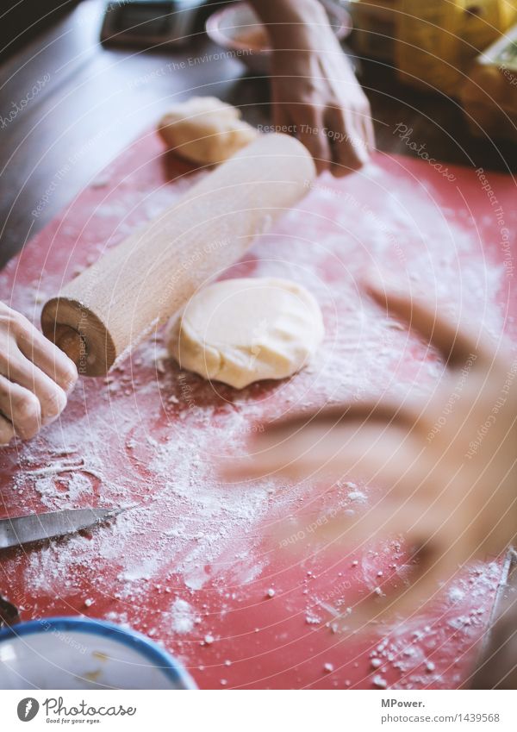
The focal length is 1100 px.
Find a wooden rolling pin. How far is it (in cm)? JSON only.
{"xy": [176, 253], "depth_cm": 76.4}
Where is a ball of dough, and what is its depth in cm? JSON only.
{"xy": [246, 330], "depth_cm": 76.9}
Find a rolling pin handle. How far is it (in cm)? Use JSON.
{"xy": [71, 343], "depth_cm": 72.1}
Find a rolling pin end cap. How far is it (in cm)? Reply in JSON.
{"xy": [78, 335], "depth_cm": 72.1}
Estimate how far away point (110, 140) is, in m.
0.988
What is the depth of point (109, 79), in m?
1.065
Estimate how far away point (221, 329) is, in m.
0.772
